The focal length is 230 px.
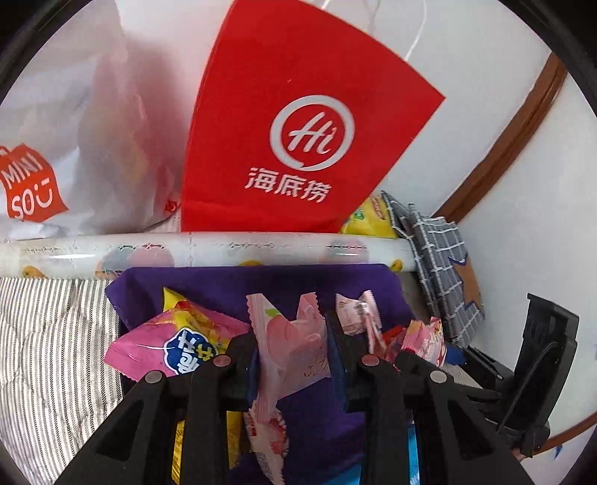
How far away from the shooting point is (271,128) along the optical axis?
0.601 feet

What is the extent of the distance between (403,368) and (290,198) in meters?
0.211

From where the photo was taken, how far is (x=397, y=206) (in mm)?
428

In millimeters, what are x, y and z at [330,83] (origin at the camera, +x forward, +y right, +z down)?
(154, 32, -153)

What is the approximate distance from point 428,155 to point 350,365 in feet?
1.645

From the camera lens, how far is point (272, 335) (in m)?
0.102

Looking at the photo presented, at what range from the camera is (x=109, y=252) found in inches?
6.18

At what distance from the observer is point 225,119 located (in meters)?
0.163

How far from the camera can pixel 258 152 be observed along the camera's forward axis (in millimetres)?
202

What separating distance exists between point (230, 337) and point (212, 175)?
154mm

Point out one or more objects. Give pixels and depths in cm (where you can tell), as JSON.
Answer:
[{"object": "thin pale pink packet", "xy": [294, 347], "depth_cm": 10.1}, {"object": "red paper bag", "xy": [302, 137], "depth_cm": 19.9}, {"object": "white plastic bag", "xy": [75, 123]}, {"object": "printed roll", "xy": [231, 247], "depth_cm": 21.8}, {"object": "small pink wrapper", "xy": [354, 309], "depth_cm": 26.3}]

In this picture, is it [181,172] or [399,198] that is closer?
[181,172]

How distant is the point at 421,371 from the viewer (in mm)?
144

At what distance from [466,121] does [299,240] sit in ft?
1.556

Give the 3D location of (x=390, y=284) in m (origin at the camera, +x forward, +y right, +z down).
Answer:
(0.312, 0.140, 0.037)

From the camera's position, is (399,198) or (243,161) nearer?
(243,161)

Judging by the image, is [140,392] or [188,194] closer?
[140,392]

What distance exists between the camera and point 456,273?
434mm
